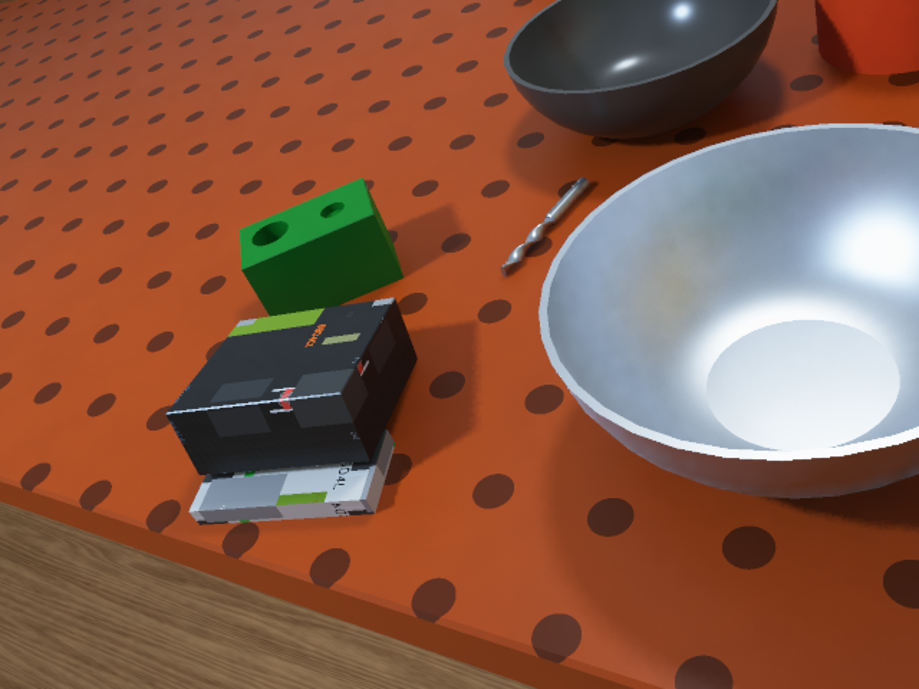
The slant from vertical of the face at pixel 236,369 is 80°.
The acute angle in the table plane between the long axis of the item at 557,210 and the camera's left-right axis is 51°.
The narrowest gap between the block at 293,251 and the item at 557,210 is 5.7 centimeters.
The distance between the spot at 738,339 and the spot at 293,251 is 21.8 centimeters.
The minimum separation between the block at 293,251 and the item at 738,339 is 13.2 centimeters.
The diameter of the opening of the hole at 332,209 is 1.3 centimeters.
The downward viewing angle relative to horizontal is 38°.
